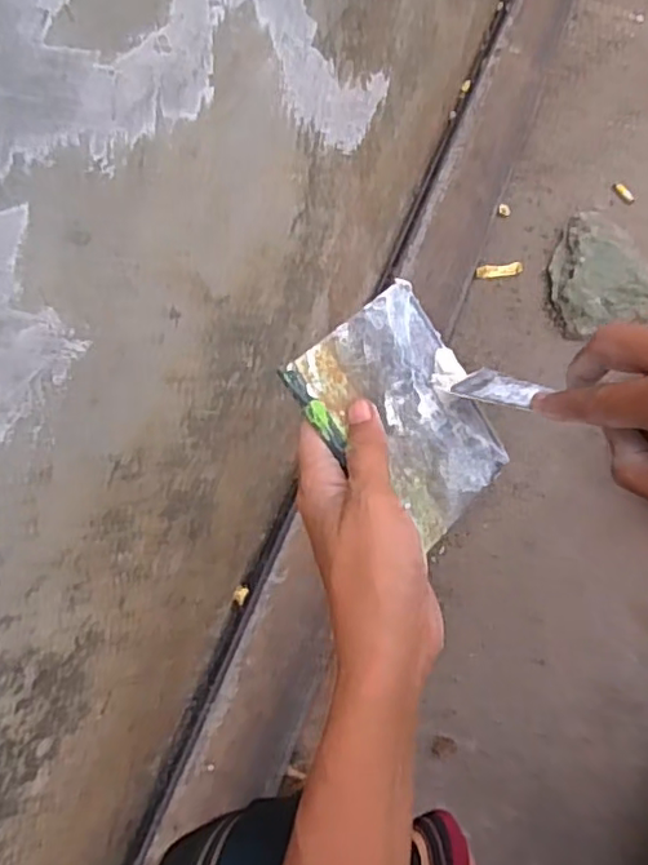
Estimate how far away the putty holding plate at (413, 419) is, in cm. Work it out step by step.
Edges: (337, 326), (472, 501)
Real size: about 11.2 cm
Size in the image = sqrt((472 - 337)^2 + (501 - 326)^2) = 221 px
Focal length: about 720 px
Distance = focal length * real size / size in the image = 720 * 11.2 / 221 = 36.5 cm
